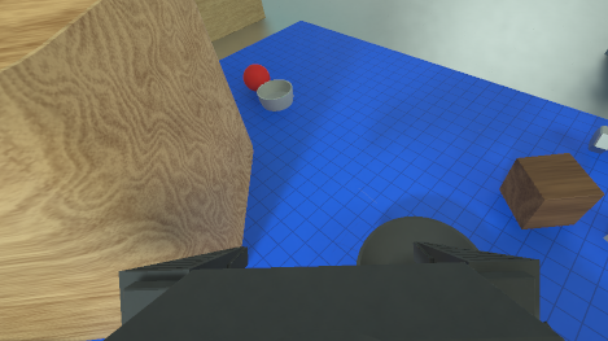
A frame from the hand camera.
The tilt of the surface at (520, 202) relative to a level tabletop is 90°.
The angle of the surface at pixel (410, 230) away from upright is 33°.
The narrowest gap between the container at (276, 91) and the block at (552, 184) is 0.283 m.
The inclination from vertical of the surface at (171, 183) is 0°.
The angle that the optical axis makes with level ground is 47°.
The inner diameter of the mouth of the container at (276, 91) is 0.047 m.
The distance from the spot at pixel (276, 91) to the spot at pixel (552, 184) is 0.359 m.
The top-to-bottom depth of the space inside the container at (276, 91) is 0.018 m.
